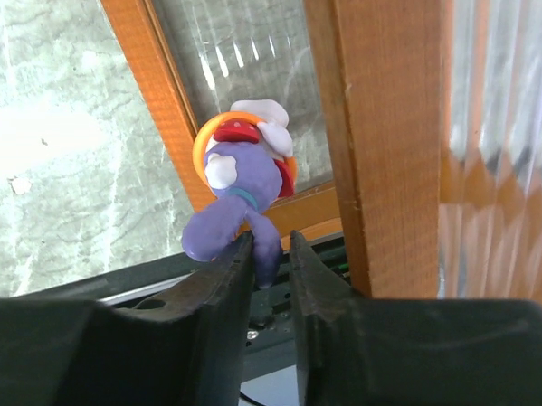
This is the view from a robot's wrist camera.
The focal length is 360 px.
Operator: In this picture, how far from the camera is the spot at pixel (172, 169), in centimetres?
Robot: 22
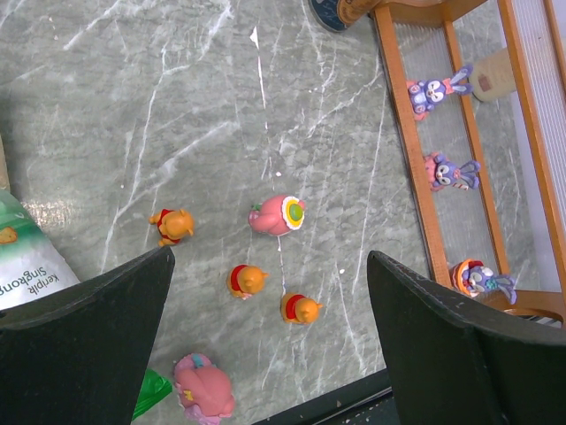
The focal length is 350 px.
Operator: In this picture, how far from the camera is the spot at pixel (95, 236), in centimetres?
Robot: 29
